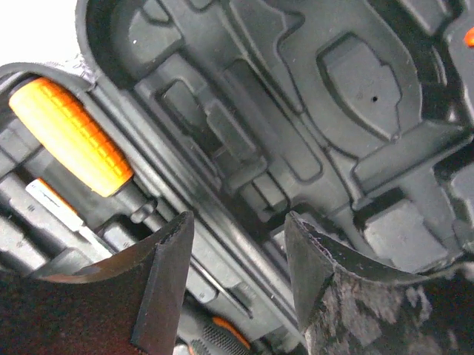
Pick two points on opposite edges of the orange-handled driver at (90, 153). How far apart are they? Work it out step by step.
Physical span ≈ 2.5 cm
Edges: (71, 171), (109, 137)
Span in pixels = sqrt((109 - 71)^2 + (171 - 137)^2) = 51 px
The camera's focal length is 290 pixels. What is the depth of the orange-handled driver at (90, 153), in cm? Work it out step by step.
Distance = focal length * physical span / span in pixels = 290 * 2.5 / 51 = 14.2 cm
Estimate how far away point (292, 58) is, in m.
0.145
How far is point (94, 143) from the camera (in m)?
0.144
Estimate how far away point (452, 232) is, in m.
0.179
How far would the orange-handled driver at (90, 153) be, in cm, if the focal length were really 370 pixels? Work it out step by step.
Distance = focal length * physical span / span in pixels = 370 * 2.5 / 51 = 18.1 cm
